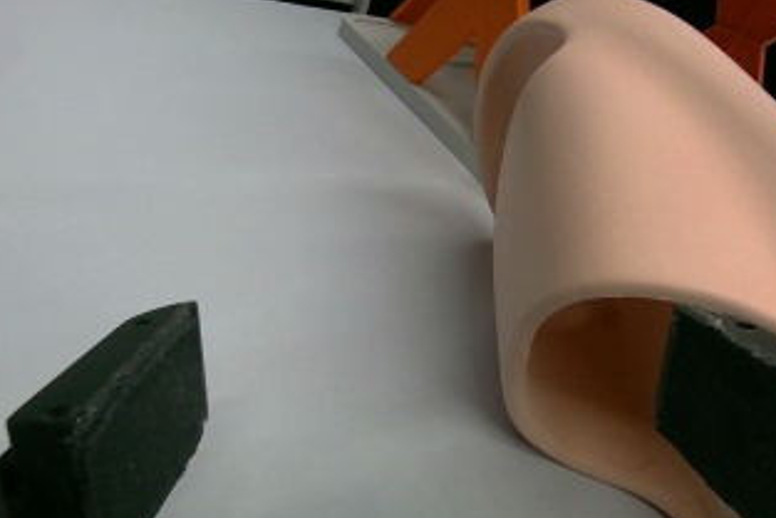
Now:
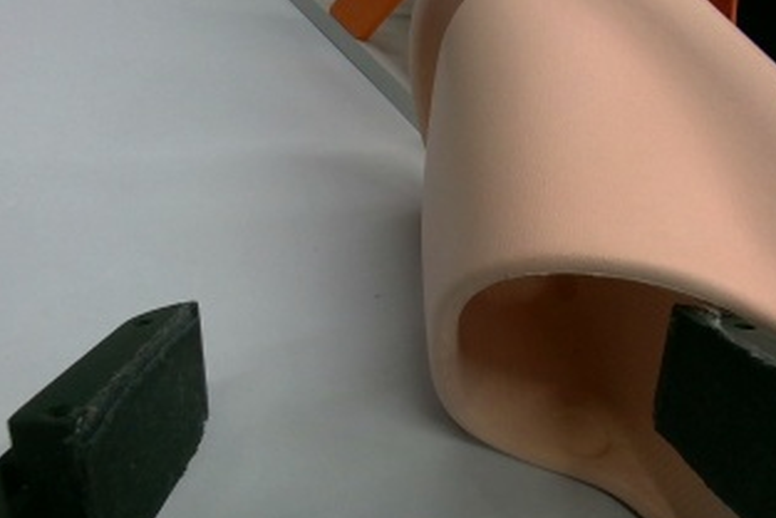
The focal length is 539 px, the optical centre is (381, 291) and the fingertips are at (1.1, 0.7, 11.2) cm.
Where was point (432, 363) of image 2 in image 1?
[501, 374]
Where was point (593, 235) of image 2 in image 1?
[660, 267]
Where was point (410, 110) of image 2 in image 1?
[462, 149]
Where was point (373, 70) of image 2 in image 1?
[425, 112]
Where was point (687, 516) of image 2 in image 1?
out of view
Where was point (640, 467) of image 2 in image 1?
[678, 480]
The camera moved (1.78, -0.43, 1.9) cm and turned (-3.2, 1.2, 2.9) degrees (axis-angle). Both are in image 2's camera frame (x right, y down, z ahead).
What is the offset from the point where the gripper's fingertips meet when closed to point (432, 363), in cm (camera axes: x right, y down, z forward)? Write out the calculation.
In image 1: (501, 374)
Lens distortion: small
Without the rotation = (501, 374) rotated by (3.2, -1.2, -2.9) degrees = (492, 337)
Shift in x = 492 − 432 = 60 px
Pixels from centre = 492 − 381 = 111 px
Depth = (focal length × move right − pixels from centre × move ahead) ÷ shift = (539 × 1.78 − 111 × 1.9) ÷ 60 = (959.42 − 210.9) ÷ 60 = 748.52 ÷ 60 = 12.5 cm
Right of the camera = (x − centre x) × depth ÷ focal length = (432 − 381) × 12.5 ÷ 539 = 1.2 cm
Down from the camera = (y − centre y) × depth ÷ focal length = (363 − 291) × 12.5 ÷ 539 = 1.7 cm
From the fingertips = (right, down, depth) − fingertips = (1.2, 1.7, 12.5) − (1.1, 0.7, 11.2) = (0.1, 1.0, 1.3) cm
Between the fingers? maybe
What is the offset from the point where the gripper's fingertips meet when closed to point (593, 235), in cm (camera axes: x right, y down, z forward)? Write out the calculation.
In image 1: (660, 267)
Lens distortion: small
Without the rotation = (660, 267) rotated by (3.2, -1.2, -2.9) degrees = (645, 223)
Shift in x = 645 − 593 = 52 px
Pixels from centre = 645 − 381 = 264 px
Depth = (focal length × move right − pixels from centre × move ahead) ÷ shift = (539 × 1.78 − 264 × 1.9) ÷ 52 = (959.42 − 501.6) ÷ 52 = 457.82 ÷ 52 = 8.8 cm
Right of the camera = (x − centre x) × depth ÷ focal length = (593 − 381) × 8.8 ÷ 539 = 3.5 cm
Down from the camera = (y − centre y) × depth ÷ focal length = (235 − 291) × 8.8 ÷ 539 = -0.9 cm
From the fingertips = (right, down, depth) − fingertips = (3.5, -0.9, 8.8) − (1.1, 0.7, 11.2) = (2.4, -1.6, -2.4) cm
Between the fingers? no
